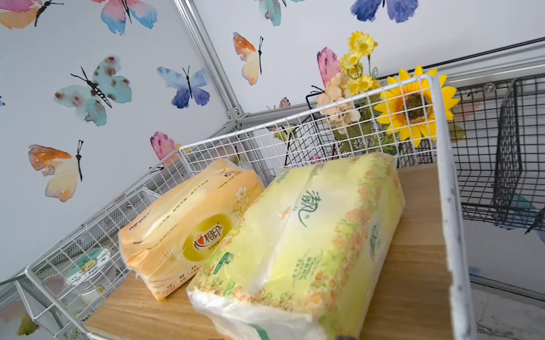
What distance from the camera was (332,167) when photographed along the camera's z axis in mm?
197

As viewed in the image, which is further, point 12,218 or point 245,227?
point 12,218

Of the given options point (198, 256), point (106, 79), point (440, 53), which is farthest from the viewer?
point (106, 79)

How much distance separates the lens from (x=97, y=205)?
62.7 cm

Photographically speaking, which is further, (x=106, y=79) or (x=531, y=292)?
(x=106, y=79)

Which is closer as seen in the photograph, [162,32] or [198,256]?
[198,256]

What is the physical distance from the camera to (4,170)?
1.731 feet

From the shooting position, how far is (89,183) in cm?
61.6

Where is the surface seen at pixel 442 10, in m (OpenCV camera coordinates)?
(0.236, -0.204, 0.421)

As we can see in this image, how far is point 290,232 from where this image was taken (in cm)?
15.8

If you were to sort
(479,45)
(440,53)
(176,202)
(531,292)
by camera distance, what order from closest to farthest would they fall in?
(176,202)
(479,45)
(440,53)
(531,292)

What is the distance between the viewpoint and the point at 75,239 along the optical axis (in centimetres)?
53.7

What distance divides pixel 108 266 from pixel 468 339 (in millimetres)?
519

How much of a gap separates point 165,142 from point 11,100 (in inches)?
11.26

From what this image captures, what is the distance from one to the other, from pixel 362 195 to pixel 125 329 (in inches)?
8.24

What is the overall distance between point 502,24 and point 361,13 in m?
0.194

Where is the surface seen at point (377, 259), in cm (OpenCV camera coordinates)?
(5.9, 4.8, 16.1)

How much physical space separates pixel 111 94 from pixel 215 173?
1.579 feet

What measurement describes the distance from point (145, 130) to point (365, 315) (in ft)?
2.170

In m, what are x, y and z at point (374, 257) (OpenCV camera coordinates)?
(0.055, 0.045, 0.155)

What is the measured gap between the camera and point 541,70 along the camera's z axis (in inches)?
14.11

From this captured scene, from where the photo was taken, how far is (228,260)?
6.59 inches

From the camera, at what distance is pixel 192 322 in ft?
0.662
